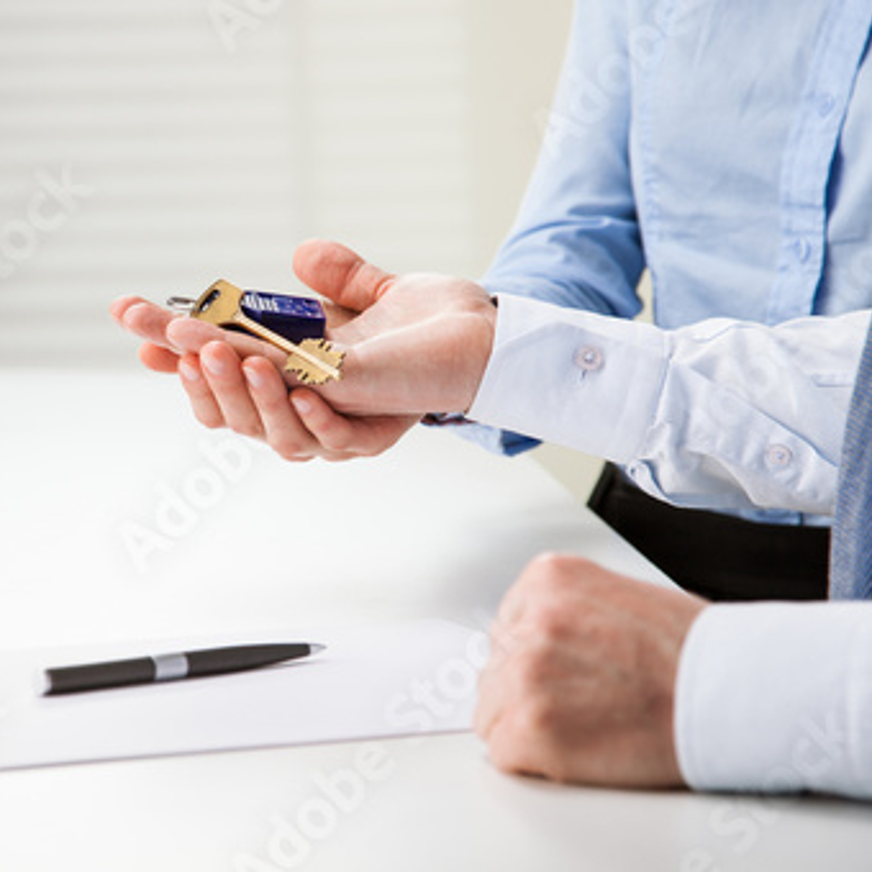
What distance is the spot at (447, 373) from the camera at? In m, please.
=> Approx. 1.26 meters.
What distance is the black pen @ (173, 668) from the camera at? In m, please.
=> Approx. 1.02 meters.
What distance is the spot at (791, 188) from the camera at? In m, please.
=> Approx. 1.48 meters.
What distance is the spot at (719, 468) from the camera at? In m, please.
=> Approx. 1.26 meters.
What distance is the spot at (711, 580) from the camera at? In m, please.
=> Approx. 1.51 meters.
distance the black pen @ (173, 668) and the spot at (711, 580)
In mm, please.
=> Approx. 597 millimeters.
